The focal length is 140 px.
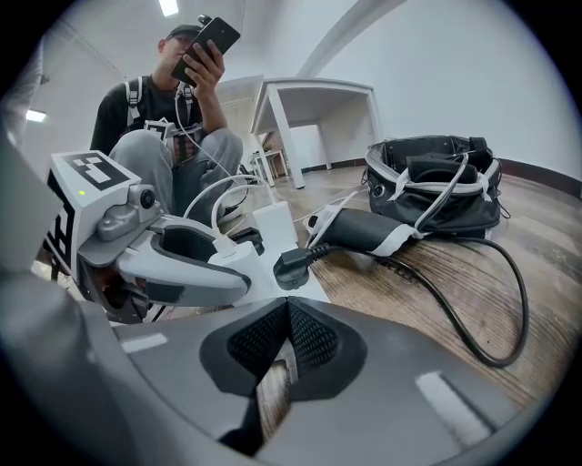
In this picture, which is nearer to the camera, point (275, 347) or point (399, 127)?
point (275, 347)

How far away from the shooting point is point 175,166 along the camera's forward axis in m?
0.34

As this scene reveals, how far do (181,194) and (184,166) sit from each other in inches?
3.93

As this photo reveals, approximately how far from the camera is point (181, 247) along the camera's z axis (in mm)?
123

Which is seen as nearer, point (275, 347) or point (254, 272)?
point (275, 347)

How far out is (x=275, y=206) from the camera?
187 mm

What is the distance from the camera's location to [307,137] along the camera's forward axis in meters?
2.13

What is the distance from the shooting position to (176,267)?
2.94 inches

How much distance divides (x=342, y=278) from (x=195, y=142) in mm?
550

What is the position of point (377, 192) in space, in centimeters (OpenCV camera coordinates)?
(17.5, -7.6, 24.2)

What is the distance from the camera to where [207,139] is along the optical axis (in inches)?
14.28

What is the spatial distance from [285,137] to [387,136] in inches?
38.82

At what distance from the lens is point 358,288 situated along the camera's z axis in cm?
13.9

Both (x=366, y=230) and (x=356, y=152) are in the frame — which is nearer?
(x=366, y=230)

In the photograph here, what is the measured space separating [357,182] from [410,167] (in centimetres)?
52.3

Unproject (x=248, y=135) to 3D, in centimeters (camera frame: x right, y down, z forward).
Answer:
(-160.4, -365.0, 452.1)

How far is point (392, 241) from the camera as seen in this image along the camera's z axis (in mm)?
93

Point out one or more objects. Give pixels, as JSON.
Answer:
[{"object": "black bag", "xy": [436, 177]}]
